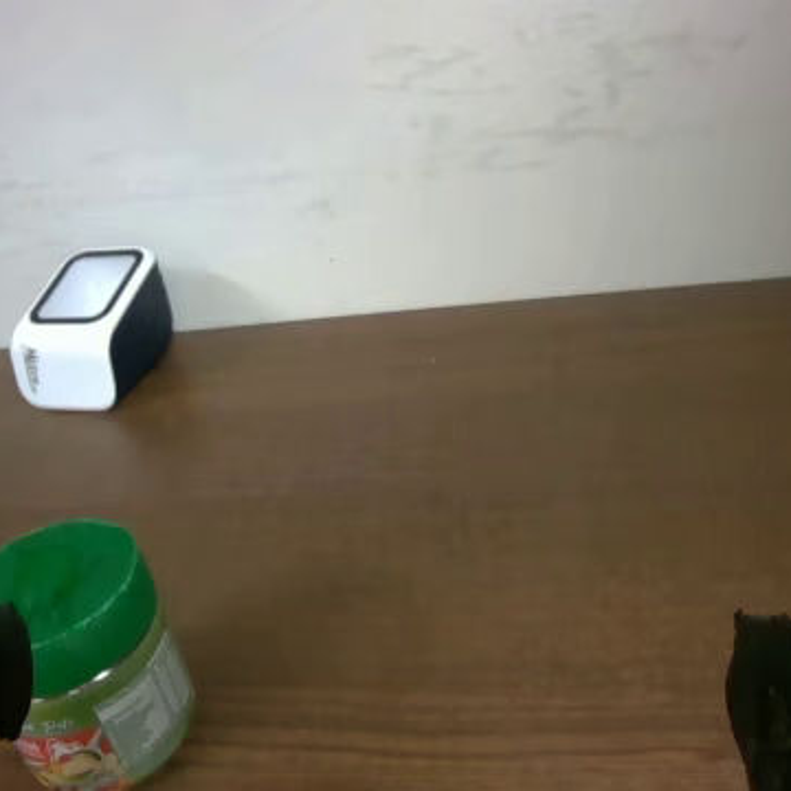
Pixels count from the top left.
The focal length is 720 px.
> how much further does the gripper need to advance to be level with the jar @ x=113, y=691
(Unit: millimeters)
106 millimeters
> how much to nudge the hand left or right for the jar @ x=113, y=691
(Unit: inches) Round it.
left by 3 inches
